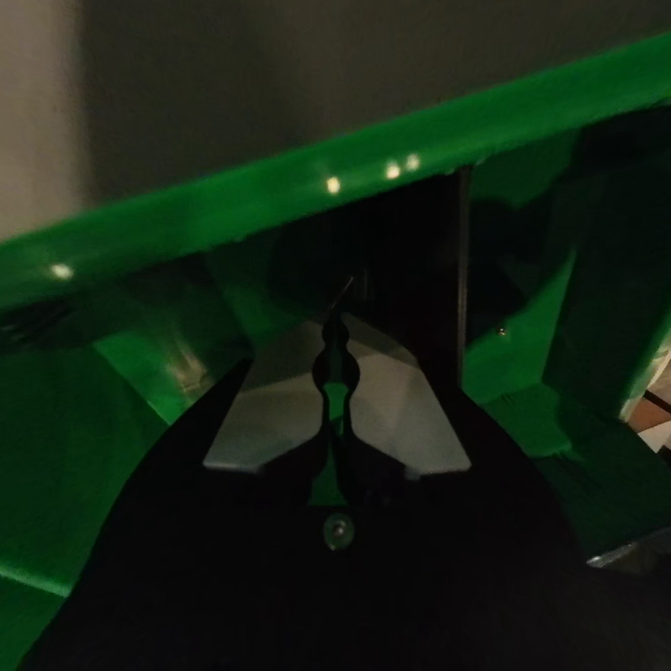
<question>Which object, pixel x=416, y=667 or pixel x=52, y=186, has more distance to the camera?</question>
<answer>pixel x=52, y=186</answer>
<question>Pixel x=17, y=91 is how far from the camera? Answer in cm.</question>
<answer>~8.4 centimetres</answer>
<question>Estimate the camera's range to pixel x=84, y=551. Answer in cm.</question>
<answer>~10.0 centimetres</answer>
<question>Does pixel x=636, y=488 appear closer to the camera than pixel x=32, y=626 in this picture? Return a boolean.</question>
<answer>false</answer>
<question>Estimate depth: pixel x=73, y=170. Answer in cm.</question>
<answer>~9.6 centimetres</answer>
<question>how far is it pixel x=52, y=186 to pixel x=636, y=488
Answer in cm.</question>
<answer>~31.7 centimetres</answer>
